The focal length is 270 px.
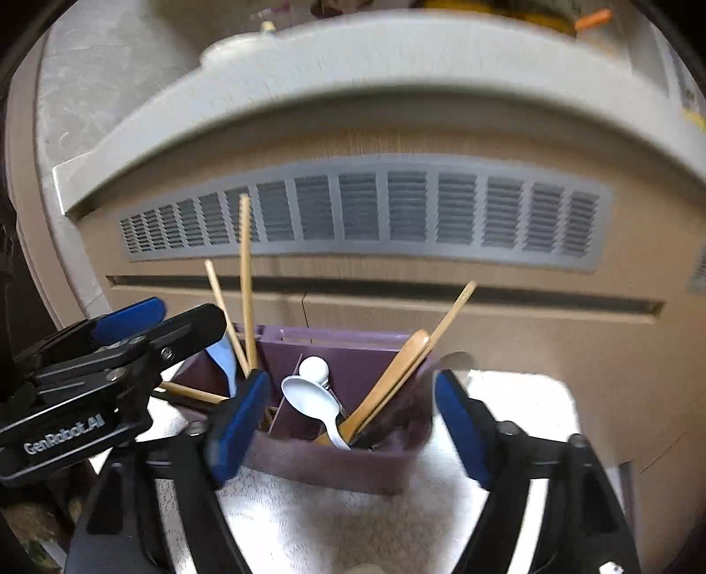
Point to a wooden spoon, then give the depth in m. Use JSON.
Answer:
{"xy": [393, 380], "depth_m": 0.162}

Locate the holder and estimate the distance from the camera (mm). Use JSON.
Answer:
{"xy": [336, 464], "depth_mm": 143}

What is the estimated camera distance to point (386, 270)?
0.235 meters

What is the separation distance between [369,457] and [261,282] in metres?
0.226

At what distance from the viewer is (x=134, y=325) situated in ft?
0.419

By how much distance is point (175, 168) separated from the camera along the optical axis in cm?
22.2

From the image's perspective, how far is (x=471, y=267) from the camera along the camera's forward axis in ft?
0.698

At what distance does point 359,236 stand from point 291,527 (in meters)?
0.251

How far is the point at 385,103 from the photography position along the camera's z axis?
0.157 m

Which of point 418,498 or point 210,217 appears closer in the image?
point 418,498

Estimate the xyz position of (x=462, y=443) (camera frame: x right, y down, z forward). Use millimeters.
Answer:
(39, 51, 81)

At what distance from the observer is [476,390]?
248 mm

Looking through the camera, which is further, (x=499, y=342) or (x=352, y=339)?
(x=499, y=342)

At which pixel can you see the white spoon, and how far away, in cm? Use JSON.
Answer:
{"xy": [309, 398], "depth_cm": 16.4}

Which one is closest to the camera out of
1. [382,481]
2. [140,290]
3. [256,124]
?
[382,481]

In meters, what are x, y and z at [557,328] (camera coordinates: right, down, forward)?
(0.210, 0.029, 0.218)

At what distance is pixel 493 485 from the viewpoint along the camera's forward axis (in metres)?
0.055

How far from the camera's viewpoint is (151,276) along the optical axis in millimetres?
348

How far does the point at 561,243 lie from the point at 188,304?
17.50 inches

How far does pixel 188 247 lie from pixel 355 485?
29.9cm
